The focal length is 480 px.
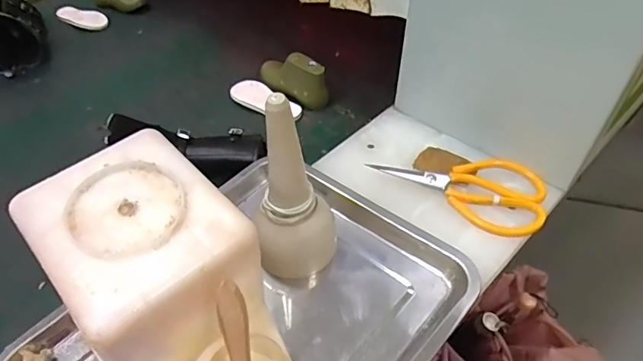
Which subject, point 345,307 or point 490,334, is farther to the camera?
point 490,334

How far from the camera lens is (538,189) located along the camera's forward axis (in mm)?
566

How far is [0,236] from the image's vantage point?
0.574m

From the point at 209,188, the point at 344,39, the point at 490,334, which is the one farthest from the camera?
the point at 490,334

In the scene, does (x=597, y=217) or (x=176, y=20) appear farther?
(x=597, y=217)

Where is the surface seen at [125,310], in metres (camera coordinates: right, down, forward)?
(-0.122, 0.081, 0.289)

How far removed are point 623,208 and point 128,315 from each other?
169.6 cm

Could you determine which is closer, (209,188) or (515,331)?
(209,188)

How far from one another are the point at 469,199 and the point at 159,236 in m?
0.369

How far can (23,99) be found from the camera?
820 mm

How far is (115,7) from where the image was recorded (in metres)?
0.997

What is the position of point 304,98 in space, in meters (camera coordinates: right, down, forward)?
(-0.028, -0.128, 0.757)

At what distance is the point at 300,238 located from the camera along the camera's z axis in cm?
47.1

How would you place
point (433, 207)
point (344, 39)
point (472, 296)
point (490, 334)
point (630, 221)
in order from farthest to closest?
point (630, 221) → point (490, 334) → point (344, 39) → point (433, 207) → point (472, 296)

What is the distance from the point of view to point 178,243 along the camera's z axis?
0.322 m

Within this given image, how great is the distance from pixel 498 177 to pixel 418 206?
109 mm

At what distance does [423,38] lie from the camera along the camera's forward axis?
606 millimetres

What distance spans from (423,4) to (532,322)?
2.815 ft

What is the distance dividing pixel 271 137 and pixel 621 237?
1511 mm

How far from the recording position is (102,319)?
0.928ft

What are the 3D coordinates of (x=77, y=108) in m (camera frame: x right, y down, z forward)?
(-0.405, -0.121, 0.769)

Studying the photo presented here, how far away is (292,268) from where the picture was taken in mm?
483

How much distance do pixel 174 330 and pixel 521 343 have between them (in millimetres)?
1033
